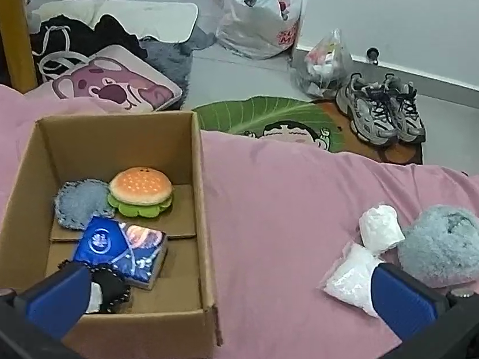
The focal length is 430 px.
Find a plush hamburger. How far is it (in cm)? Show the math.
Location: (139, 192)
Opposite edges: (109, 191), (172, 193)
Apparent size = sqrt((172 - 109)^2 + (193 - 191)^2) = 63 px
Physical size: about 5.4 cm
Depth = focal length * physical size / apparent size = 430 * 5.4 / 63 = 36.9 cm
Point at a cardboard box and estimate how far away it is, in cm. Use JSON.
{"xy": [167, 322], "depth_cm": 22.2}
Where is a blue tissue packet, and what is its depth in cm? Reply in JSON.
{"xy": [132, 249], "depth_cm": 32.1}
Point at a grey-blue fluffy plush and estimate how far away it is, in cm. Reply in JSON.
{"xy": [445, 247], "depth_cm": 32.3}
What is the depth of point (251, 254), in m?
0.365
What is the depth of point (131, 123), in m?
0.349
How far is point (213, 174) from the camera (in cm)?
42.0
